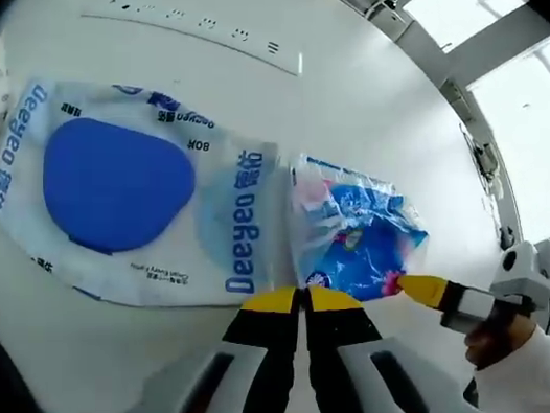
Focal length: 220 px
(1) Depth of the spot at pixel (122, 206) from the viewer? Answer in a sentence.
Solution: It's about 10.0 cm away.
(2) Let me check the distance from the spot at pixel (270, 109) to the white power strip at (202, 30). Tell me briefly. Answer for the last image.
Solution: About 12.4 cm apart.
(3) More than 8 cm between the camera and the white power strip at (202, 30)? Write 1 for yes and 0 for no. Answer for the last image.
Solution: 1
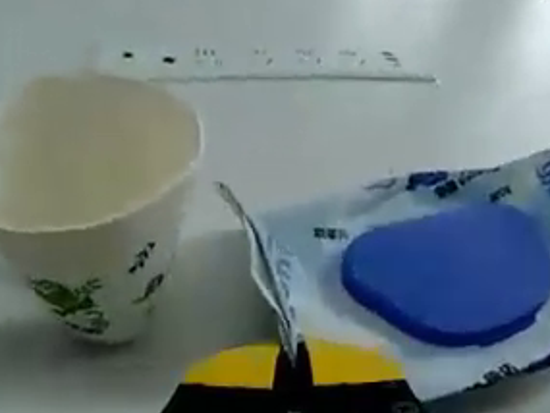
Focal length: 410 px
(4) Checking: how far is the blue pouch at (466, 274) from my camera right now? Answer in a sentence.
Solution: It's about 16.2 cm away.
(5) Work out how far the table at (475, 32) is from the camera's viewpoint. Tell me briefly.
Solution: Maybe 47.2 cm.
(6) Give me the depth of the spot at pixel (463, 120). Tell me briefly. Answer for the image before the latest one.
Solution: Around 142.1 cm.
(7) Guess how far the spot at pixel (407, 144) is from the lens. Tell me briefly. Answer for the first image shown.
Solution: Roughly 29.7 cm.
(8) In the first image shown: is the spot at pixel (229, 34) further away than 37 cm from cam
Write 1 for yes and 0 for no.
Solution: 0
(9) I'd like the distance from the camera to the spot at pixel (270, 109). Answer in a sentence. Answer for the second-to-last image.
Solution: It's about 18.0 cm away.
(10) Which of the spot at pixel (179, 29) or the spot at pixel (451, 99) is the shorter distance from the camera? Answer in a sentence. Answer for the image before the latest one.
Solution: The spot at pixel (179, 29) is in front.
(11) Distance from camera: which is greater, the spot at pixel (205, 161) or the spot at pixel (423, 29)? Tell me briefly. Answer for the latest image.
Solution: Farther: the spot at pixel (423, 29)
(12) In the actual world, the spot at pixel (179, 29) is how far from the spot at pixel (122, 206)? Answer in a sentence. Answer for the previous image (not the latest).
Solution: My estimate is 18.6 cm.
